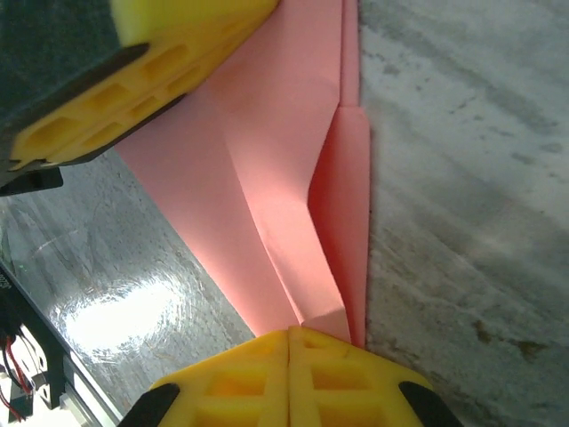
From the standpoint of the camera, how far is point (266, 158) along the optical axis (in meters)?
0.09

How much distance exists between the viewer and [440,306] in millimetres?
72

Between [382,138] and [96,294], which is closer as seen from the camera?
[382,138]

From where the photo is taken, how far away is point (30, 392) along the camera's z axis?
0.933 ft

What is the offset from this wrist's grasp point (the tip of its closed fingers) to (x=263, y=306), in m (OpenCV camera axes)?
(-0.008, -0.008, 0.009)

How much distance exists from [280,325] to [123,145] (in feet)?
0.29

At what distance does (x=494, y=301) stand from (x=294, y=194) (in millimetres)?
47

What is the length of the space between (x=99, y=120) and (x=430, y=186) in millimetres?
66

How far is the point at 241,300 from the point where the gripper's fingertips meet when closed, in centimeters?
2.3

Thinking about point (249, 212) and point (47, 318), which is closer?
point (249, 212)

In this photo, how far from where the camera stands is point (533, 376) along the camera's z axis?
64mm

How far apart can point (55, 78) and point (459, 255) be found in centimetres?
7.4

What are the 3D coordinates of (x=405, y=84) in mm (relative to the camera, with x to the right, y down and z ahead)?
(23, -24, 65)

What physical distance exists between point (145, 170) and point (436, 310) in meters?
0.10

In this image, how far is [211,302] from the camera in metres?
0.12

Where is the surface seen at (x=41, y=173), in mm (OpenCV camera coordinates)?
(-75, -12, 105)

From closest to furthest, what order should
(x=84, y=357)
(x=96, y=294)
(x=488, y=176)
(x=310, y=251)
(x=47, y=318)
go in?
(x=488, y=176), (x=310, y=251), (x=96, y=294), (x=84, y=357), (x=47, y=318)

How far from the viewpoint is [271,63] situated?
80 millimetres

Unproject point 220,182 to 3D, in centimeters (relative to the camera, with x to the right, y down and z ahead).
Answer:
(-1.9, -0.9, 10.2)

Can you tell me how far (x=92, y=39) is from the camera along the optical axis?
0.05 meters

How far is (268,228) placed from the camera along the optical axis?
93 millimetres

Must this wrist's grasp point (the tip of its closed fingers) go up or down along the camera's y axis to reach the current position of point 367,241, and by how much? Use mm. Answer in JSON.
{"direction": "up", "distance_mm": 29}

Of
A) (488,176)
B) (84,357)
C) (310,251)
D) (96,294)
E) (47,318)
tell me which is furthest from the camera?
(47,318)

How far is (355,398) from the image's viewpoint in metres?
0.06

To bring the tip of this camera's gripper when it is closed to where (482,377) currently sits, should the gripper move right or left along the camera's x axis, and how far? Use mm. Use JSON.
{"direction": "right", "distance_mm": 39}
